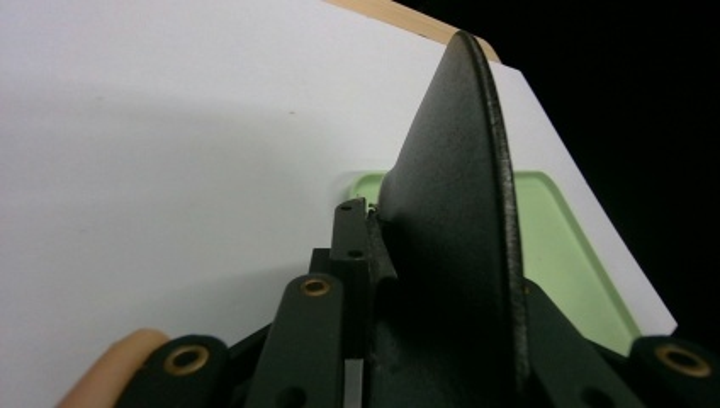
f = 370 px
Estimate the true distance between the plate near 459,221 and the spot at 381,75. Report lengths in centimeters. No need to be exact.
37 cm
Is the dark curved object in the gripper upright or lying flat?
Upright, on its edge
The spot at 269,113 — depth, in centimeters? No need to be exact.
29 cm
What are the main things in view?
A black gripper, a dark curved object, a light green tray and a white surface
From the camera, how far is the plate near 459,221, in centimeters? No need to be exact.
7 cm
Estimate the camera's range to the spot at 610,272. Report lengths in centimeters. No need to be exact.
53 cm
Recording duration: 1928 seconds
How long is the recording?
1928 seconds
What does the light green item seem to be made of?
It seems to be made of smooth plastic.
